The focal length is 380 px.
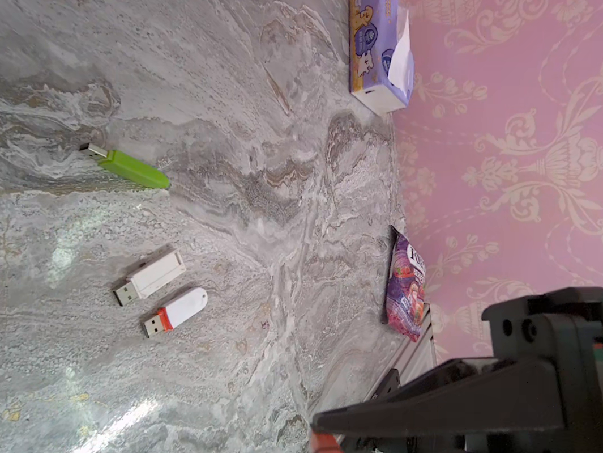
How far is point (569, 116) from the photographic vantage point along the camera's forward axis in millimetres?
585

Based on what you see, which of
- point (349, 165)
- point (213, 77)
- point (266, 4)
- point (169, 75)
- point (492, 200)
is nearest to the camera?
point (169, 75)

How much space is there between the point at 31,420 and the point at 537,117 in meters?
0.718

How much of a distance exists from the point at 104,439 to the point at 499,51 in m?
0.708

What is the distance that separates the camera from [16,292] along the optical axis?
8.78 inches

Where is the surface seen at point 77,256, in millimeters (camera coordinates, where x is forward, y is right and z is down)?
(250, -138, 19)

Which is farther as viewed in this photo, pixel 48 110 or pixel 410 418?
pixel 48 110

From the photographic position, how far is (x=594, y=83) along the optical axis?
55.8 cm

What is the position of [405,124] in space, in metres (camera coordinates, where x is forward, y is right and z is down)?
(0.735, 0.202, -0.181)

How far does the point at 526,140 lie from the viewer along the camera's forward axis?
0.625 meters

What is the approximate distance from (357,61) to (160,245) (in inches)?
15.23

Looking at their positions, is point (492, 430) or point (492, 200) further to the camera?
point (492, 200)

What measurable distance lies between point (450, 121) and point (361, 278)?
0.337 meters

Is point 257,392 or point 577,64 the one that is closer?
point 257,392

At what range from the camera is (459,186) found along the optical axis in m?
0.703

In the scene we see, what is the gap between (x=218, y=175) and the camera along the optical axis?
34.7 cm

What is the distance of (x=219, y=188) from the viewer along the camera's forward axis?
0.348 metres

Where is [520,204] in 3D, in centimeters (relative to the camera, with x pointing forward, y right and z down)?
(65.0, 39.0, -3.6)

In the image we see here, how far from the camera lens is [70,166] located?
0.825ft

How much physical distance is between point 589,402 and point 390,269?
1.705 feet

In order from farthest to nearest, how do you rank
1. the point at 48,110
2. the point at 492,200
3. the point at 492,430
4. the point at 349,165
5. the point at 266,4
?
the point at 492,200 > the point at 349,165 > the point at 266,4 > the point at 48,110 > the point at 492,430

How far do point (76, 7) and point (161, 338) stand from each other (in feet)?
0.696

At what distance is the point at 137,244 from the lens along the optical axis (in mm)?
282
